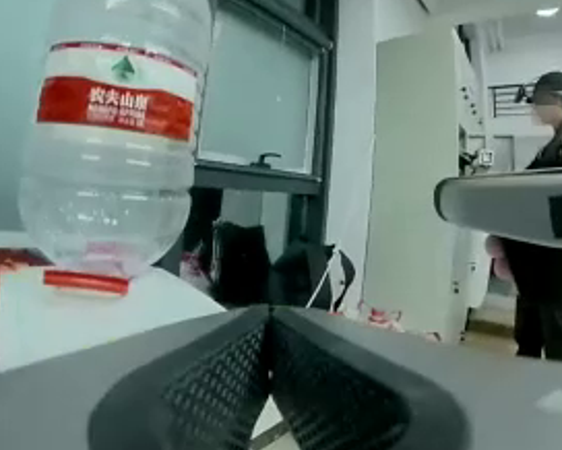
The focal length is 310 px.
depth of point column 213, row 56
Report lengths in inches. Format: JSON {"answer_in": 43.0}
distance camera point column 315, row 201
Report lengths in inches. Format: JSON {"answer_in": 65.5}
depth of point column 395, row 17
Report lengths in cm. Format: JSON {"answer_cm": 163.8}
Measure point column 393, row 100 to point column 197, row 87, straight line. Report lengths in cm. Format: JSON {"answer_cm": 129.7}
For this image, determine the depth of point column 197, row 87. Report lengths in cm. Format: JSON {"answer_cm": 37.2}
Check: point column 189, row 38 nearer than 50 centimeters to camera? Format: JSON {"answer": true}
